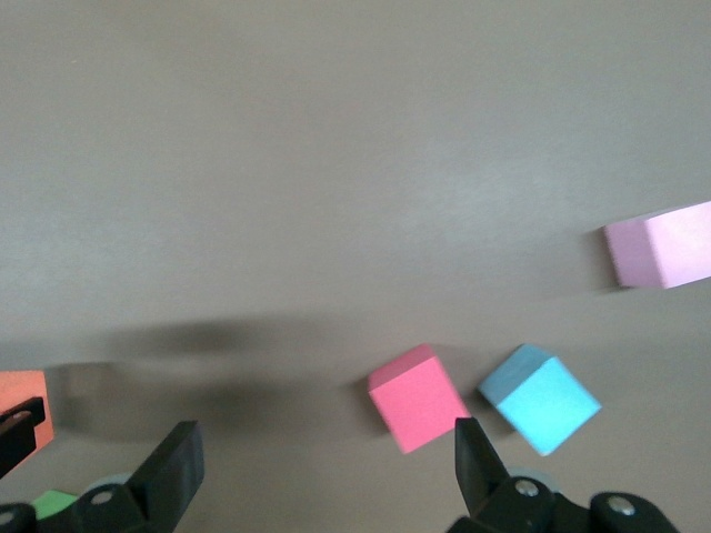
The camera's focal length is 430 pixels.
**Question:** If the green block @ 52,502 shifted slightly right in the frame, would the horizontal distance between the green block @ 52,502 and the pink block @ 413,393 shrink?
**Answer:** Yes

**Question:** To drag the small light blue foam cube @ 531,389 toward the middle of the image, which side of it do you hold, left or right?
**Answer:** Left

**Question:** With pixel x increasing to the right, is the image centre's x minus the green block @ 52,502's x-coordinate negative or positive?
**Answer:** Positive

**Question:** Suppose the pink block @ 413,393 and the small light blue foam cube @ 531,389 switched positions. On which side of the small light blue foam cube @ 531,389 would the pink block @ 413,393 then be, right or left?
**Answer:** Right

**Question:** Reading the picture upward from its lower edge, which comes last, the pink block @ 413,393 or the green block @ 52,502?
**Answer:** The pink block

